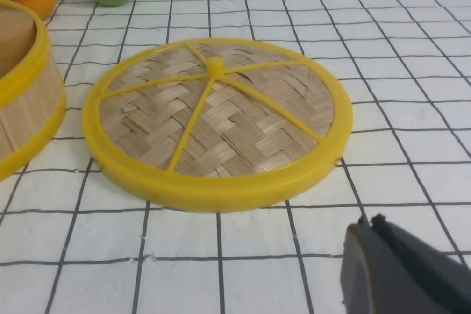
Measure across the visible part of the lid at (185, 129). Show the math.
Physical size ≈ 21.5 cm
Edges: (96, 158), (337, 81)
Size in pixels = √((337 − 96)² + (158 − 81)²) = 253 px
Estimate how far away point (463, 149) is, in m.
0.326
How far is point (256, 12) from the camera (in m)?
0.531
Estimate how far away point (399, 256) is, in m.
0.092
